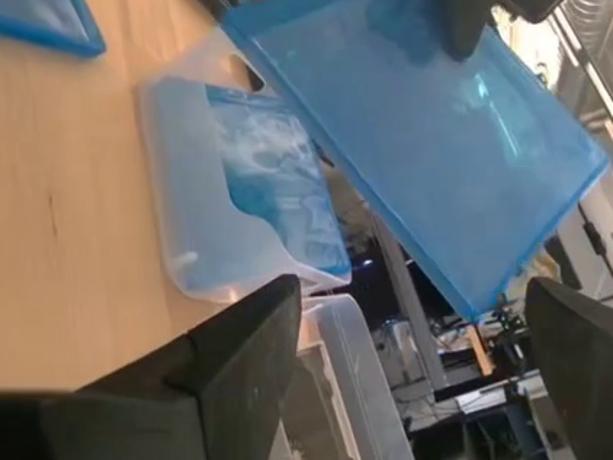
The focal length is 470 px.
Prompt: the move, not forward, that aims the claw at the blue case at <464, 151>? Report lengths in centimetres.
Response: Right by 3.9cm; up by 0.1cm.

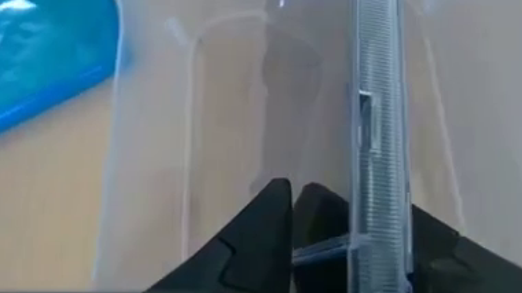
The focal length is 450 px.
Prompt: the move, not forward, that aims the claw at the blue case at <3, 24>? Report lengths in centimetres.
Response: Left by 17.1cm; up by 2.4cm.

